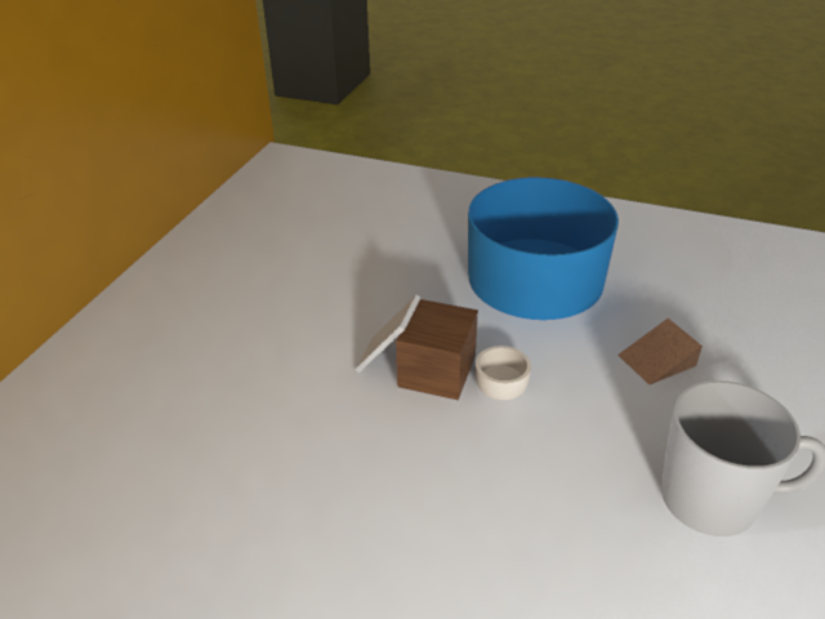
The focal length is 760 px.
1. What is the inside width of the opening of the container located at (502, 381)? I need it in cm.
4.4 cm
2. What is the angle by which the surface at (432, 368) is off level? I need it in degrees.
90 degrees
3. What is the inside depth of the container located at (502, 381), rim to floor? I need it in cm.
2.0 cm
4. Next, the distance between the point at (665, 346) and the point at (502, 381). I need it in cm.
17.1 cm
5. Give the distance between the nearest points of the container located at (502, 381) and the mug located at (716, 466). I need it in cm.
13.8 cm
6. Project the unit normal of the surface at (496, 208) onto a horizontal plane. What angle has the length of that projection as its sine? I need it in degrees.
88 degrees
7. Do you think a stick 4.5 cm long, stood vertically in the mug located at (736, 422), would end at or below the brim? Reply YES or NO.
YES
